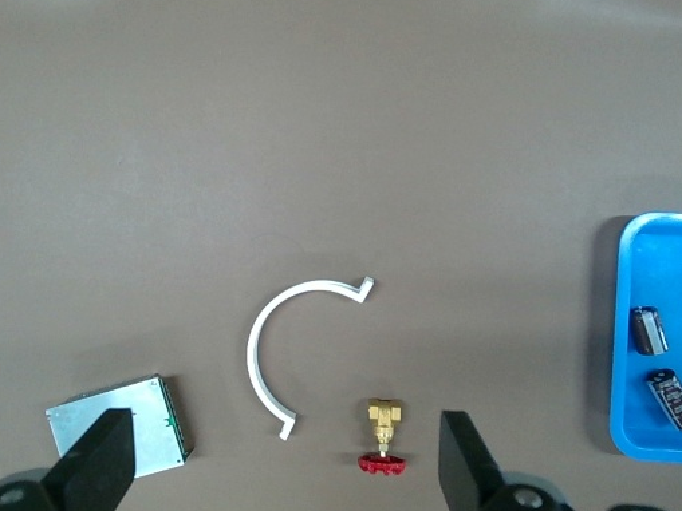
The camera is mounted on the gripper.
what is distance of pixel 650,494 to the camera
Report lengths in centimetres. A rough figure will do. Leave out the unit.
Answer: 60
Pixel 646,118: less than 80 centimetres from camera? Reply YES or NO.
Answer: YES
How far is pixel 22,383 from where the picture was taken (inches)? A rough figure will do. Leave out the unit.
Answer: 23
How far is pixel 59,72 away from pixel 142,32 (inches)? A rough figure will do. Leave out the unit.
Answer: 4
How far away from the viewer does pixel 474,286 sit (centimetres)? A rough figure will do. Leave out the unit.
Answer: 58
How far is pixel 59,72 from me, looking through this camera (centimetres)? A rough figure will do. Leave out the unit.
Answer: 57
